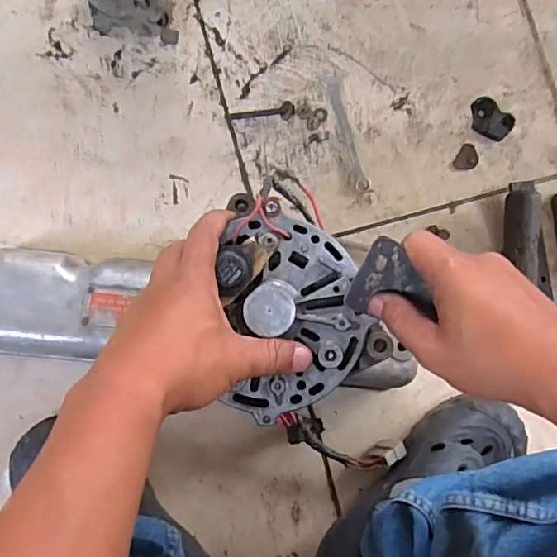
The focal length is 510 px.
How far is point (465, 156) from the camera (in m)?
0.617
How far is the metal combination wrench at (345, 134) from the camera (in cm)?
61.8
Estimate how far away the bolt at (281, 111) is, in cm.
60.0
